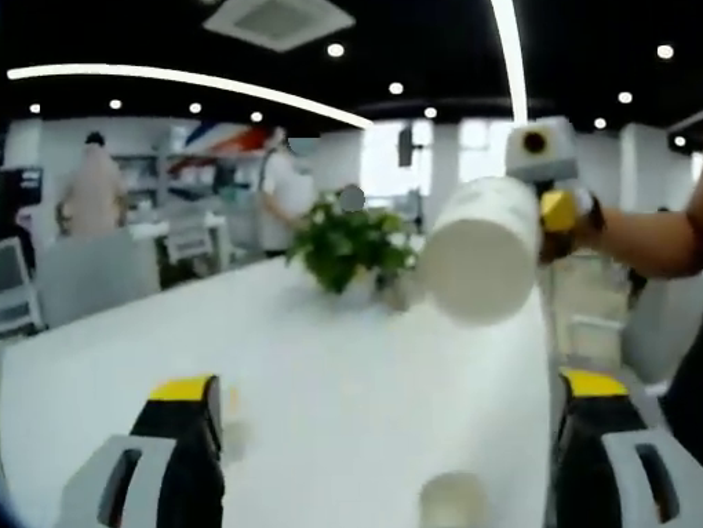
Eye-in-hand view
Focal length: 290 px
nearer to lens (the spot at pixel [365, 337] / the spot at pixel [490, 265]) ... spot at pixel [490, 265]
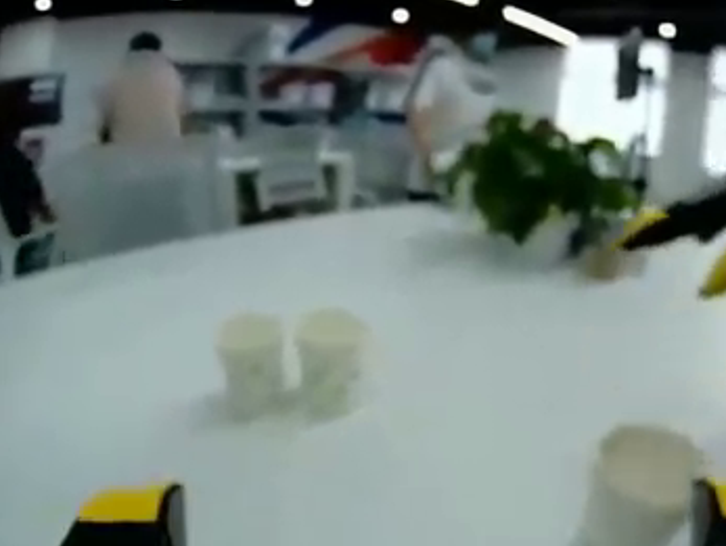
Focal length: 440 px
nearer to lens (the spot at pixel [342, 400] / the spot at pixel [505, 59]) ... spot at pixel [342, 400]
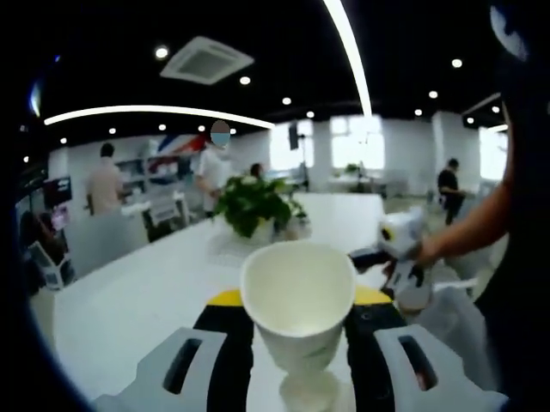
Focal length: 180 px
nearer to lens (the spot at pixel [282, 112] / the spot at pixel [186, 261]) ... spot at pixel [186, 261]
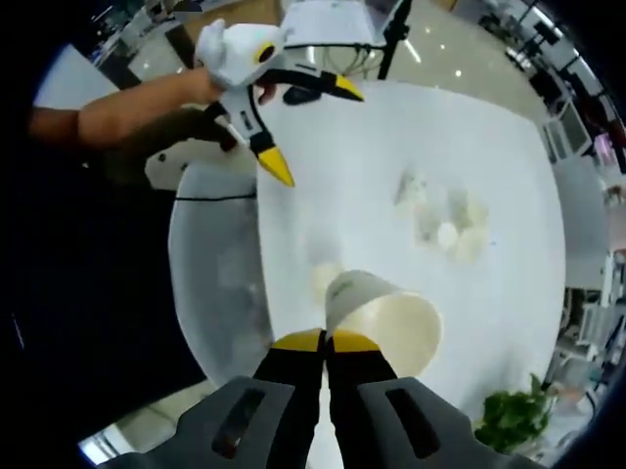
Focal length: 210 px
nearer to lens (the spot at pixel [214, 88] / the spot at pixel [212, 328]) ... spot at pixel [214, 88]
